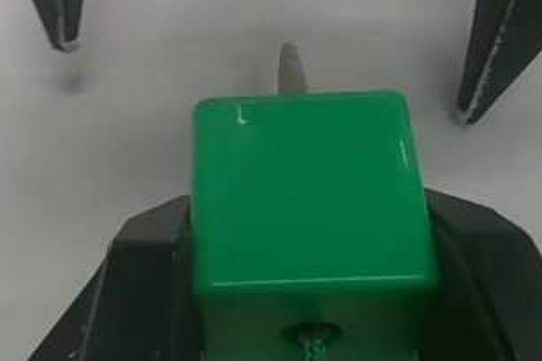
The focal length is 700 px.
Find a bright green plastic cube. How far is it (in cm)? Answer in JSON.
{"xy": [308, 215], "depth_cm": 8.1}
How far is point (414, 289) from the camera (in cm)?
7.6
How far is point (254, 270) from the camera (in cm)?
7.8
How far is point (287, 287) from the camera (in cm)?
7.7
